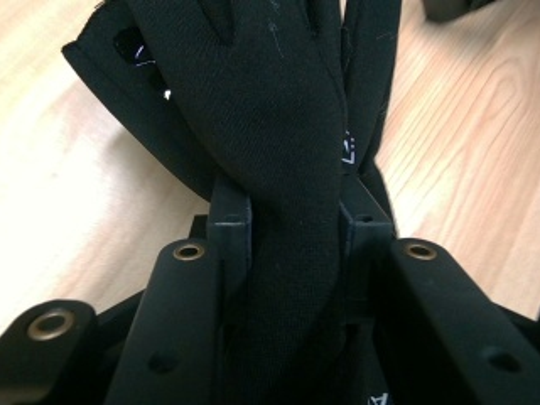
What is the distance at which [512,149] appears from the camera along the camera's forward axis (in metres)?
0.182

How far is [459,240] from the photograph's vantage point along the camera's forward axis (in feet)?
0.530

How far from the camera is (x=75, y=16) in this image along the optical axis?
0.156 metres

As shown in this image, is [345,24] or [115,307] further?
[345,24]

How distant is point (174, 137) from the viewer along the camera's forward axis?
0.108 m

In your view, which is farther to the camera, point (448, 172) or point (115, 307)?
point (448, 172)

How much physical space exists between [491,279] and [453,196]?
39mm

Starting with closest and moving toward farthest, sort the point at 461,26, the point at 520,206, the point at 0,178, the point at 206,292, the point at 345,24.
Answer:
the point at 206,292, the point at 345,24, the point at 0,178, the point at 520,206, the point at 461,26

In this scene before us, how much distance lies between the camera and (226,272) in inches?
3.35

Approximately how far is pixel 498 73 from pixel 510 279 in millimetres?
109

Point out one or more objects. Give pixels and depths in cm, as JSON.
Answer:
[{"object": "black fabric glove", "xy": [280, 127], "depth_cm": 8.8}]

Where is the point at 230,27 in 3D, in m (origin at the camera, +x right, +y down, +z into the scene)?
(-0.009, -0.041, 0.086)

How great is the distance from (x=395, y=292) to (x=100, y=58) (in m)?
0.096

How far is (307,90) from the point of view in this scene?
0.088m

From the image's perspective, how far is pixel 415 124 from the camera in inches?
6.91

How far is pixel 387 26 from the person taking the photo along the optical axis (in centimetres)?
11.3

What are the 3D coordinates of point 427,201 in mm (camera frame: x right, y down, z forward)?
(70, 0, 164)

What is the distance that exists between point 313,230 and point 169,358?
46mm
